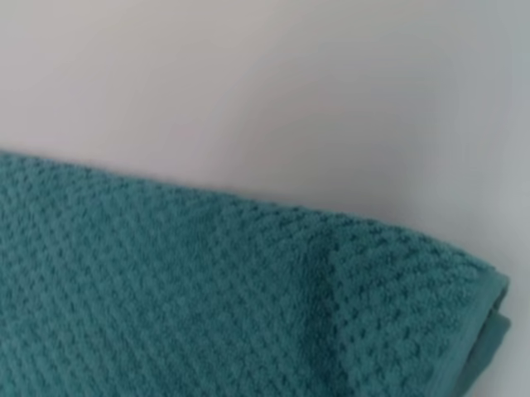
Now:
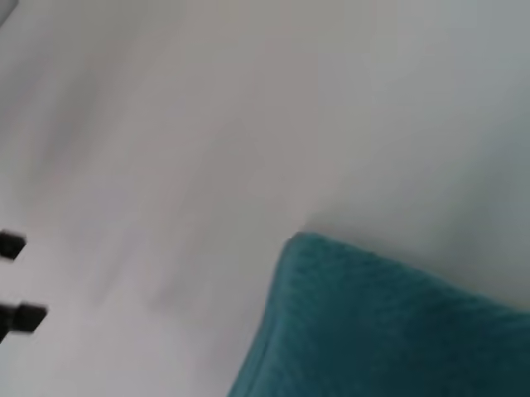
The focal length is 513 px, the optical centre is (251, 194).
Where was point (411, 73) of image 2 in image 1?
out of view
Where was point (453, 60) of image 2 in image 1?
out of view
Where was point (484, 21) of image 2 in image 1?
out of view
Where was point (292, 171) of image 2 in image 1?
out of view
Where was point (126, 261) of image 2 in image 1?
out of view
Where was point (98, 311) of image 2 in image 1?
out of view
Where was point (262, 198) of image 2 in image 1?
out of view
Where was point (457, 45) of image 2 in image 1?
out of view
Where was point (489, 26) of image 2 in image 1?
out of view
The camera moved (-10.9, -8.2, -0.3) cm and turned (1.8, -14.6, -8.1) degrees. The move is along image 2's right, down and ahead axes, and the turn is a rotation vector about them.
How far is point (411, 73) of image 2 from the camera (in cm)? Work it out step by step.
In image 1: out of view, so can't triangulate
Estimated depth ≈ 30.3 cm
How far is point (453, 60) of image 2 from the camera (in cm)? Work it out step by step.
In image 1: out of view, so can't triangulate
Estimated depth ≈ 29.5 cm
